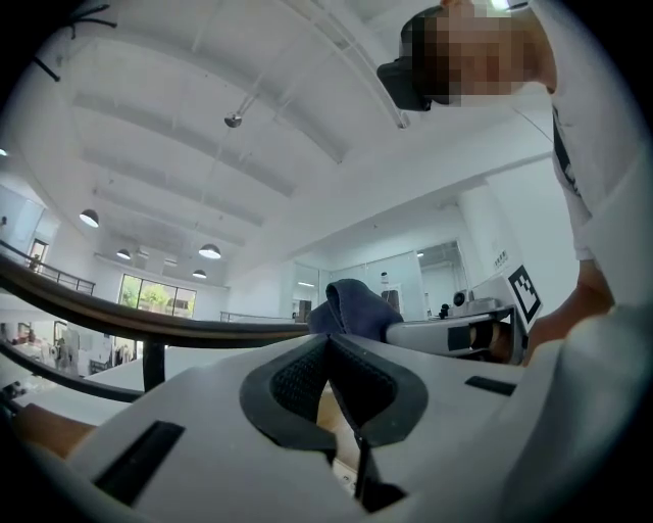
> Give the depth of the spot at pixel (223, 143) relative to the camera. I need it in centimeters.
251.7 centimeters
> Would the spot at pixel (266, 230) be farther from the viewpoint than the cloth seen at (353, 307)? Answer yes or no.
Yes
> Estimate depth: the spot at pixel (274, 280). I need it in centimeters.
440.6 centimeters
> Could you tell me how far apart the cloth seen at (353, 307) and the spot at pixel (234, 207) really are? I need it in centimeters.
550.6 centimeters
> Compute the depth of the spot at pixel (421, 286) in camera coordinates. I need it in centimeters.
386.1 centimeters
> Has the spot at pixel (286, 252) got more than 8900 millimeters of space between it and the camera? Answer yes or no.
No
